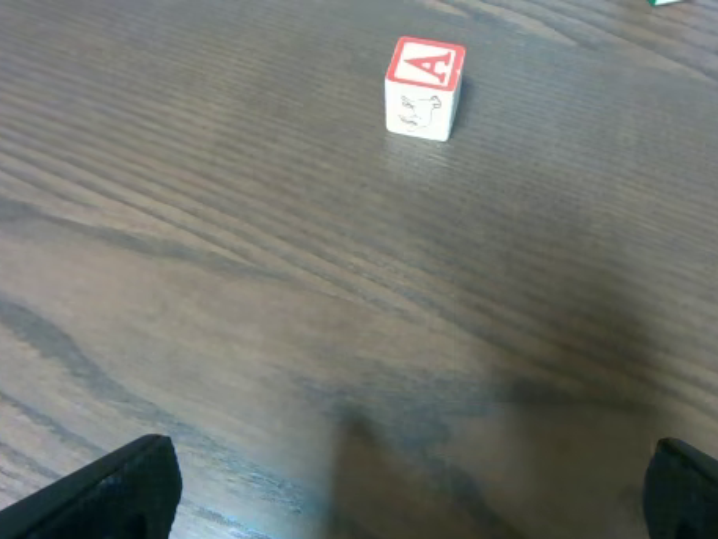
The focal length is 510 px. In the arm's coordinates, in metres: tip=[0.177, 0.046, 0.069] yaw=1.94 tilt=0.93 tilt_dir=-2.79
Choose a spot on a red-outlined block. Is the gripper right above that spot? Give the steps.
Red-outlined block: at (426, 65)
Spot straight below the gripper: (397, 500)
Error right in the image ≈ 0.008 m
Error up in the image ≈ 0.172 m
Image right, in the arm's axes = (cos(yaw), sin(yaw)) = (cos(1.94), sin(1.94)) = (-0.361, 0.933)
Image up, in the arm's axes = (-sin(yaw), cos(yaw)) = (-0.933, -0.361)
Move = error right · image right + error up · image up = 0.008 · (-0.361, 0.933) + 0.172 · (-0.933, -0.361) = (-0.163, -0.055) m
Target = tip + move = (0.177, 0.046) + (-0.163, -0.055) = (0.014, -0.009) m
Distance to move = √((-0.163)² + (-0.055)²) = 0.172 m
Lined up (within 0.02 m)? 0.172 ≥ 0.02, so no
